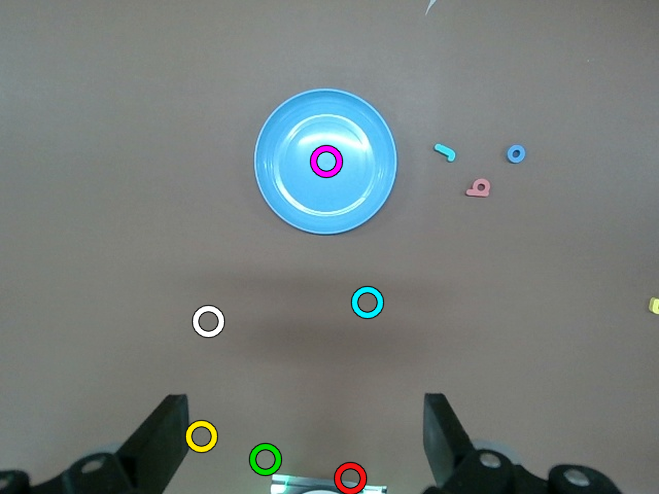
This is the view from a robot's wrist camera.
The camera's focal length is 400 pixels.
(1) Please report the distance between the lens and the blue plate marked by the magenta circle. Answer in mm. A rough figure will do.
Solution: 569
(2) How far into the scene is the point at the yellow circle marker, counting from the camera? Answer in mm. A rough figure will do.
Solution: 654
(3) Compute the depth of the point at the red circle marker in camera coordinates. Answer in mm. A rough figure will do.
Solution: 662
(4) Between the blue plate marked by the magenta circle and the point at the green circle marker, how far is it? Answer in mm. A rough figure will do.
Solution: 495
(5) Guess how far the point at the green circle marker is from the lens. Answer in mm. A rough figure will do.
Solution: 659
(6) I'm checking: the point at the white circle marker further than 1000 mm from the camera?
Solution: No.
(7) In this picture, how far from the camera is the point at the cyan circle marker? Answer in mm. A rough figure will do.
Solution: 610
